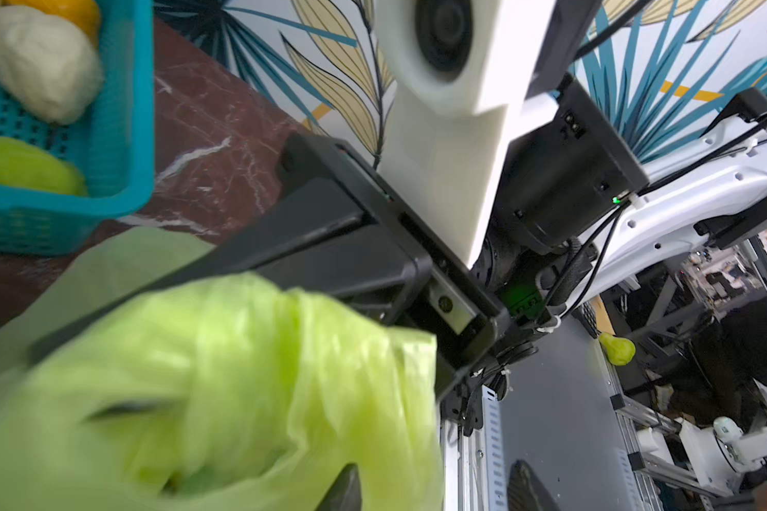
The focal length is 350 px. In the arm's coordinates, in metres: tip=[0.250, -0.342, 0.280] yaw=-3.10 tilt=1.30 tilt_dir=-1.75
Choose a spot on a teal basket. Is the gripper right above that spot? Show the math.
Teal basket: at (43, 230)
Going straight down, the gripper lands at: (431, 476)
Error right in the image ≈ -0.181 m
Error up in the image ≈ 0.158 m
Image right, in the arm's axes = (cos(yaw), sin(yaw)) = (cos(-3.10), sin(-3.10)) = (-0.999, -0.042)
Image up, in the arm's axes = (-sin(yaw), cos(yaw)) = (0.042, -0.999)
Move = error right × image right + error up × image up = -0.181 × (-0.999, -0.042) + 0.158 × (0.042, -0.999) = (0.187, -0.150) m
Target = tip + move = (0.250, -0.342) + (0.187, -0.150) = (0.437, -0.492) m
Distance to move = √(0.187² + (-0.150)²) = 0.240 m
Lined up (within 0.02 m)? 0.240 ≥ 0.02, so no
